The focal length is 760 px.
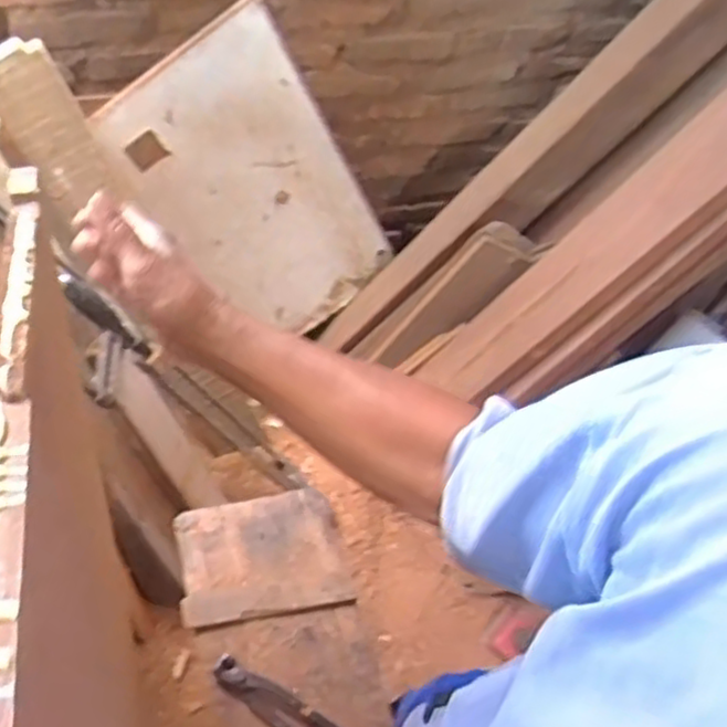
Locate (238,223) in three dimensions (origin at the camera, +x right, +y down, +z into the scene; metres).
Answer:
(-0.244, -0.263, 1.421)

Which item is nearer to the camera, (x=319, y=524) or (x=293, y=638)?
(x=293, y=638)

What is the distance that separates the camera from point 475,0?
1.364 m

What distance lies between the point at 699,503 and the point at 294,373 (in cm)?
31.7

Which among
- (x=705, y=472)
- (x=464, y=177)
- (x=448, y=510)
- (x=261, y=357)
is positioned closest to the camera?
(x=705, y=472)

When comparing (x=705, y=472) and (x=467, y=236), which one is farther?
(x=467, y=236)

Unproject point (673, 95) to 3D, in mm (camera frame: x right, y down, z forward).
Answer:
(487, -438, 1389)

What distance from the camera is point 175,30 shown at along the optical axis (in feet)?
3.963

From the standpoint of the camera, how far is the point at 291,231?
148.5cm

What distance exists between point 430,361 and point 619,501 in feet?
3.967

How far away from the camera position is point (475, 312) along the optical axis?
1536 mm

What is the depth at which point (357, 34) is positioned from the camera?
1.337 meters

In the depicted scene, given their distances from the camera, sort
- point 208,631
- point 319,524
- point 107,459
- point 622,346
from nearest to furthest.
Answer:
point 208,631 < point 319,524 < point 107,459 < point 622,346

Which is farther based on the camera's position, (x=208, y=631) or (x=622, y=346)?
(x=622, y=346)

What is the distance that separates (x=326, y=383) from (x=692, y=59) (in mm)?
1060

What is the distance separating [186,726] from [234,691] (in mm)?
519

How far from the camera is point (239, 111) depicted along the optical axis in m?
1.275

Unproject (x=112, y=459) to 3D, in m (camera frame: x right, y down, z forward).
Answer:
(-0.393, 0.149, 1.128)

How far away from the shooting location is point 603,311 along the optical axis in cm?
141.7

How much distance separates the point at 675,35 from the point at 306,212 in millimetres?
646

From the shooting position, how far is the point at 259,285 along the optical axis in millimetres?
1520

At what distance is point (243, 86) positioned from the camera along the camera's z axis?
1251mm

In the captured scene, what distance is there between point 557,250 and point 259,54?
58.3cm
